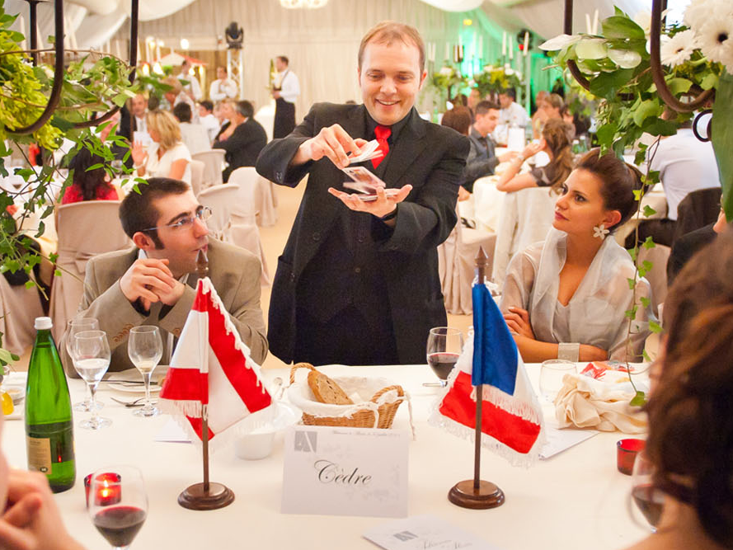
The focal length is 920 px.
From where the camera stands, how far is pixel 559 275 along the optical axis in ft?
9.37

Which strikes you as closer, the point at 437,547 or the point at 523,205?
the point at 437,547

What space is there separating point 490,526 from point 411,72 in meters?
1.44

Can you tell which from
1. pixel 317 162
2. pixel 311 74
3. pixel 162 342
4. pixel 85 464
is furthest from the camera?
pixel 311 74

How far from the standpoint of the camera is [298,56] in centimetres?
1914

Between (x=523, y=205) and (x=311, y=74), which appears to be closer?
(x=523, y=205)

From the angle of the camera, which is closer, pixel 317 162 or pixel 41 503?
pixel 41 503

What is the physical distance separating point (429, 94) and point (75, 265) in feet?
35.9

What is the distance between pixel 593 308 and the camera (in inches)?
107

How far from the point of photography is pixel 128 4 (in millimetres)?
14886

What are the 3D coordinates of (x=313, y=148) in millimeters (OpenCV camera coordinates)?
(-140, -334, 2450)

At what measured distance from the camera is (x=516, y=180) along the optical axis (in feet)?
18.8

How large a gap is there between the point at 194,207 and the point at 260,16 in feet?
56.2

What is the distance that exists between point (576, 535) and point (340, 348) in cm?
138

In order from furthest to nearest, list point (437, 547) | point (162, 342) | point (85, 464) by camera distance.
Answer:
point (162, 342), point (85, 464), point (437, 547)

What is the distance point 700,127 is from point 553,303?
2.02 metres

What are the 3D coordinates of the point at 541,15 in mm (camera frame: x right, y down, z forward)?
(2582, -3834, 13713)

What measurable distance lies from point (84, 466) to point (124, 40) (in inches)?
701

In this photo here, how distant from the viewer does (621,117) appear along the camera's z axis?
1721mm

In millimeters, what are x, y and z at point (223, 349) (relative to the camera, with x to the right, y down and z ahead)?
(-246, 128, 1589)

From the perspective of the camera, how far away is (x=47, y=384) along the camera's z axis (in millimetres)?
1661

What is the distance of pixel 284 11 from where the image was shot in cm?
1896

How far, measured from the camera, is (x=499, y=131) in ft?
33.8
